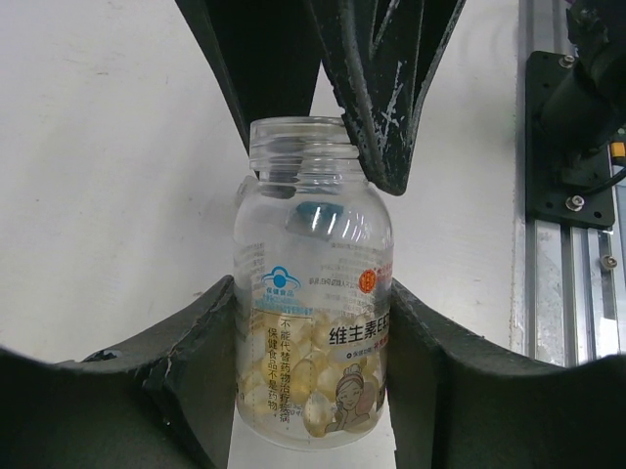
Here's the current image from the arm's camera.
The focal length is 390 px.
Edge to edge, how wide is the pill bottle? (in centimeters) Format: JSON

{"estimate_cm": 4.6}

How long is the pill bottle from one end to the other? (in centimeters) Format: JSON

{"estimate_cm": 9.3}

Give me the depth of the pill bottle. (in centimeters) Format: JSON

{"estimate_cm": 10.2}

